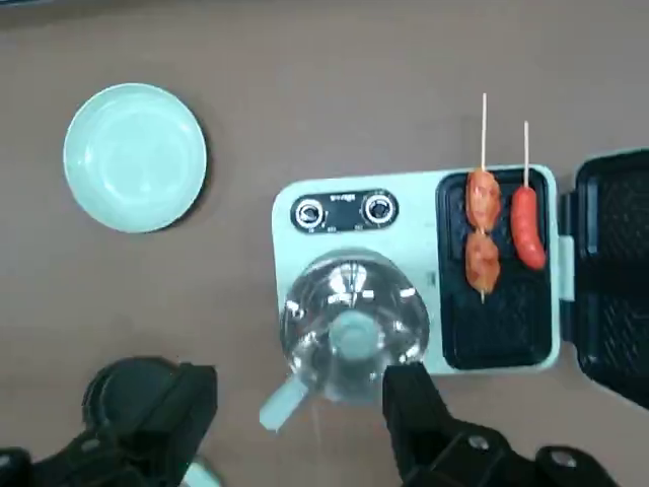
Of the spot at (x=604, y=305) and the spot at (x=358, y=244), the spot at (x=358, y=244) is lower.
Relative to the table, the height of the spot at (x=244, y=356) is 0.00 m.
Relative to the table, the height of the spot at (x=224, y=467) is 0.00 m.
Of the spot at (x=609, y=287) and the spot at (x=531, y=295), the spot at (x=609, y=287) is higher.
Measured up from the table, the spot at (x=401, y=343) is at 0.13 m.
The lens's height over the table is 0.55 m.
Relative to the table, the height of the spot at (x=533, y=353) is 0.05 m.
